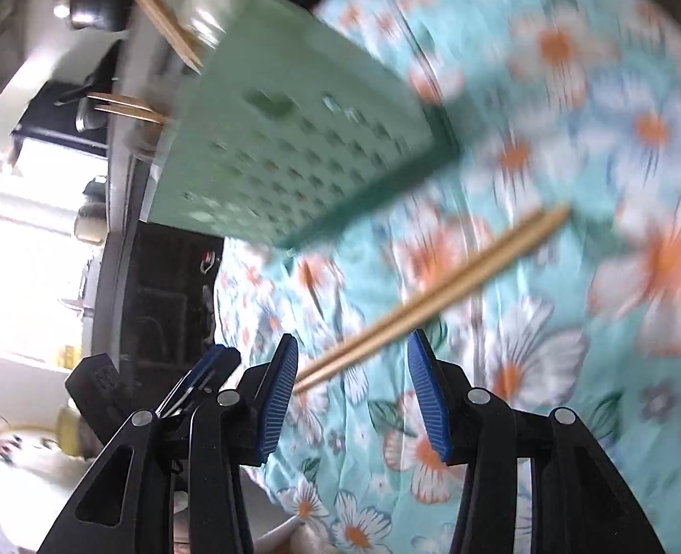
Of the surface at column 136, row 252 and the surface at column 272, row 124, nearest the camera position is the surface at column 272, row 124.
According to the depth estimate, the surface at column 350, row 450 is 19.0 centimeters from the camera.
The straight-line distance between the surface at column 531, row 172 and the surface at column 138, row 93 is 59.1 centimeters.
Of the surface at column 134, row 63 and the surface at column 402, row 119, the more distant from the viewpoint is the surface at column 134, row 63.
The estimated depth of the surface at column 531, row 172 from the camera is 12.0 centimeters.
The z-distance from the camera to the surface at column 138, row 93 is 37.5 centimeters.
